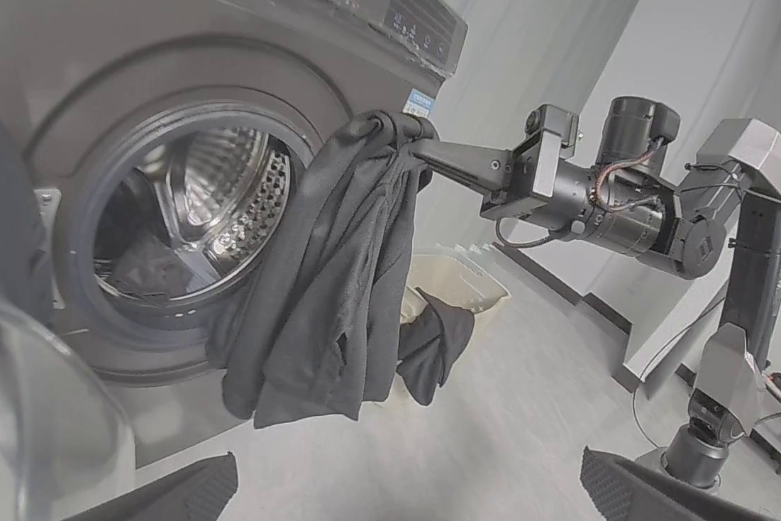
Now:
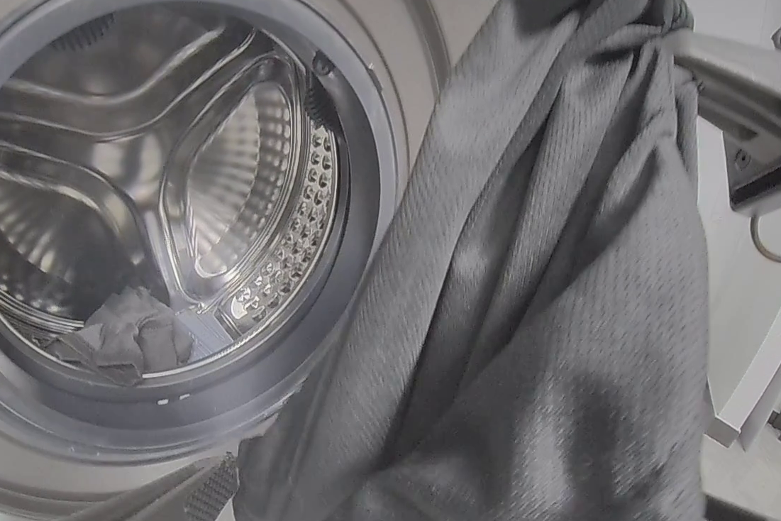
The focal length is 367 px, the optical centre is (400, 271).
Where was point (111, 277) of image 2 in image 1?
[128, 225]
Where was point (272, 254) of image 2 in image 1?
[244, 211]
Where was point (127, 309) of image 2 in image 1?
[148, 254]
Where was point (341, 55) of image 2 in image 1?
[287, 136]
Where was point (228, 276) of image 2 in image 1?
[211, 224]
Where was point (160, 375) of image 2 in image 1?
[179, 299]
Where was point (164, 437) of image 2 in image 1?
[184, 334]
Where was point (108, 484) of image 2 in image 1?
[151, 361]
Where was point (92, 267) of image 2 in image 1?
[116, 221]
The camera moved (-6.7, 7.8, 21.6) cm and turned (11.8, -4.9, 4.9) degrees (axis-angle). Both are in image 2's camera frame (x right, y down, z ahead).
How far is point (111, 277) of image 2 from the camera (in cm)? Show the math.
Same point in image 1: (128, 225)
Lens distortion: too large to triangulate
Depth by eye ≈ 41.1 cm
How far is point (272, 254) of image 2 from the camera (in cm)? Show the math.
Same point in image 1: (244, 211)
Lens distortion: too large to triangulate
Depth by eye ≈ 57.4 cm
